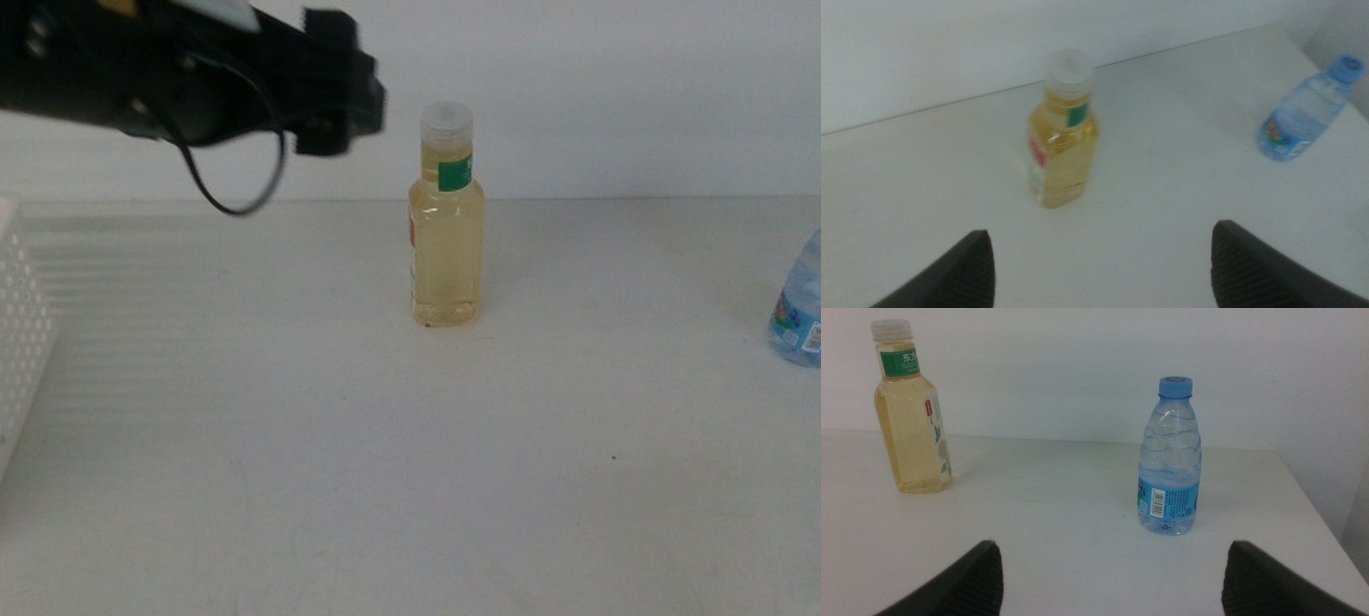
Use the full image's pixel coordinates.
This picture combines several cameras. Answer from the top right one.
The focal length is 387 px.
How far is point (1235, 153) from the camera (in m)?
0.545
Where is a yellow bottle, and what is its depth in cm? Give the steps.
Pixel: (1061, 136)
Endpoints: (1029, 128), (1098, 128)
Size in pixels = 1098 - 1029 = 69 px
True size: about 6.7 cm
Distance from the camera = focal length * true size / size in pixels = 387 * 6.7 / 69 = 37.6 cm
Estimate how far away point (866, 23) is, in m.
0.377
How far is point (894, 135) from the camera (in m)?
0.496
